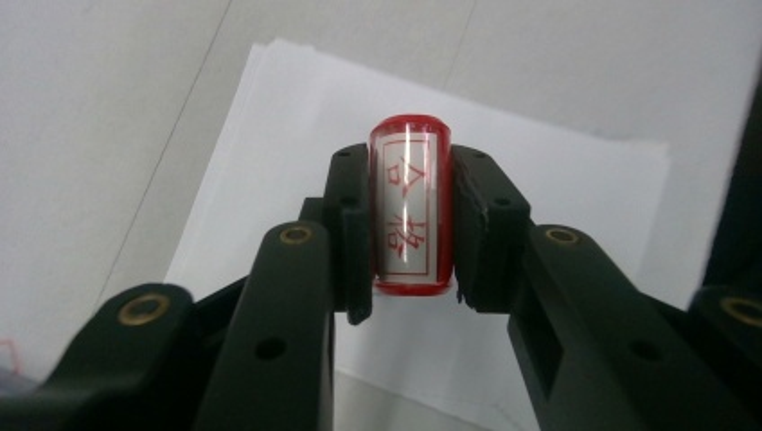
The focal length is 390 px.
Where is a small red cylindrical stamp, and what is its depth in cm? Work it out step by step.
Position in the image: (410, 169)
Opposite edges: (409, 115), (413, 295)
Apparent span = sqrt((413 - 409)^2 + (295 - 115)^2) = 180 px
Physical span: about 4.8 cm
Distance = focal length * physical span / apparent span = 390 * 4.8 / 180 = 10.4 cm
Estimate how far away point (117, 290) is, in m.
0.142
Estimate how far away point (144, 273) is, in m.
0.142
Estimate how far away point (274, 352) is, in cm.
5.5
